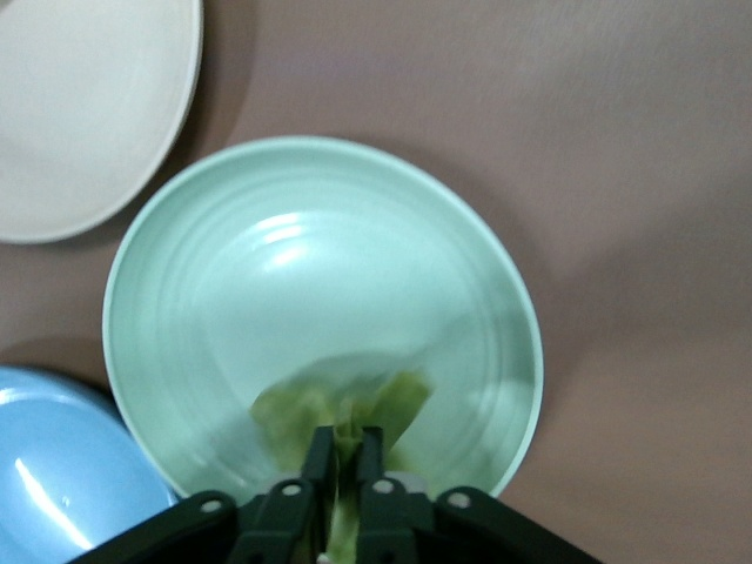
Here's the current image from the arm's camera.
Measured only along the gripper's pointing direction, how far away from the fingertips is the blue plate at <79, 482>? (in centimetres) 8.2 cm
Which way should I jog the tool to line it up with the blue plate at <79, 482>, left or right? Left
